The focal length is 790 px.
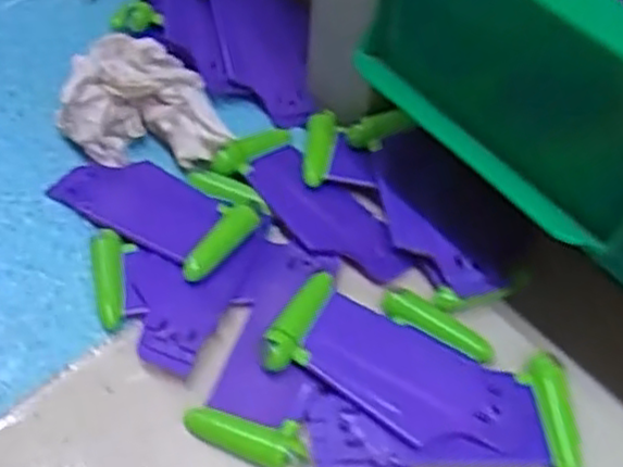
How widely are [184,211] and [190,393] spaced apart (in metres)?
0.075

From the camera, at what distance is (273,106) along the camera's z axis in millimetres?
361

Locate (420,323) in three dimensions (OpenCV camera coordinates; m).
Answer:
(0.040, 0.034, 0.300)

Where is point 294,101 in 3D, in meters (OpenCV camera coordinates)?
(-0.008, -0.062, 0.369)

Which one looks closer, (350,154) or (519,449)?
(519,449)

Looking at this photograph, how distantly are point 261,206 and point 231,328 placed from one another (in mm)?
54

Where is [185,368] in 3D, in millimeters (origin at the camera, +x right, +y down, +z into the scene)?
(-46, 49, 285)

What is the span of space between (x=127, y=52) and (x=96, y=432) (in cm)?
16.8

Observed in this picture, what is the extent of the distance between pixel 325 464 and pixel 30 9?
0.286m

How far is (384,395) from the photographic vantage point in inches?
10.94

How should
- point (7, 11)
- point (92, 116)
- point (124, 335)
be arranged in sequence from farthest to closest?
point (7, 11), point (92, 116), point (124, 335)

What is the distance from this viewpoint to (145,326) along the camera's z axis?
0.289 m

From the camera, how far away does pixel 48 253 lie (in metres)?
0.316

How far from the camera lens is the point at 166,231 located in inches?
12.20

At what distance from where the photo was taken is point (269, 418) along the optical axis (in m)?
0.276

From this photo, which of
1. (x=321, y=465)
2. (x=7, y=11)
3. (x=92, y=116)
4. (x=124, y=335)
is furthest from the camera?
(x=7, y=11)

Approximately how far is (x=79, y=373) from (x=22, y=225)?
2.99 inches

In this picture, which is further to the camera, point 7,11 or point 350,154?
point 7,11

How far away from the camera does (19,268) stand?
311mm

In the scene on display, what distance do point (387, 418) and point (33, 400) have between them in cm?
12.6

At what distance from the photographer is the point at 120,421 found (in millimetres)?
277

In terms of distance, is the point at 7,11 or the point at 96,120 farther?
the point at 7,11

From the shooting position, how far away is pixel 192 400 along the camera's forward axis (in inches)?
11.08
